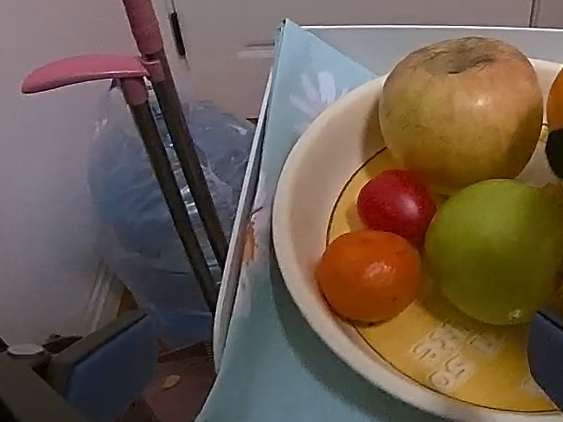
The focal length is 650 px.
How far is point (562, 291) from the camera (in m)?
0.226
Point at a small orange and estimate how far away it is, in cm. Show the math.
Position in the image: (367, 269)
Opposite edges: (316, 276), (420, 276)
Span in the image = 420 − 316 = 104 px
True span ≈ 3.8 cm
Distance from the camera = focal length × true span / span in the image = 650 × 3.8 / 104 = 23.8 cm
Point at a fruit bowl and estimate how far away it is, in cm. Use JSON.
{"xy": [444, 363], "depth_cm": 23.2}
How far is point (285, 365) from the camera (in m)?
0.233
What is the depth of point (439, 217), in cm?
23.1
